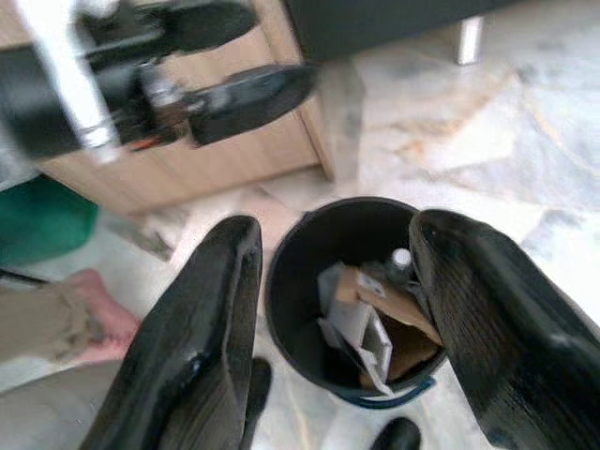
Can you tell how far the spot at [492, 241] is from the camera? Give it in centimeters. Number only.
7.1
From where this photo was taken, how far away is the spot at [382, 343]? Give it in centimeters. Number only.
49.2
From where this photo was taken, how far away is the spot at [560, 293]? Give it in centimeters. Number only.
6.2
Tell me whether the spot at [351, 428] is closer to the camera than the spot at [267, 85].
No
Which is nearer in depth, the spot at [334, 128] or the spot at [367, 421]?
spot at [367, 421]
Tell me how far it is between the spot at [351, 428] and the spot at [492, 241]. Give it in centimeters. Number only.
76.0
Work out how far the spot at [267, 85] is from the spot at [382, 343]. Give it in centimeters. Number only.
40.7
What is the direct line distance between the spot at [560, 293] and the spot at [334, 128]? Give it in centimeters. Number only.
96.8
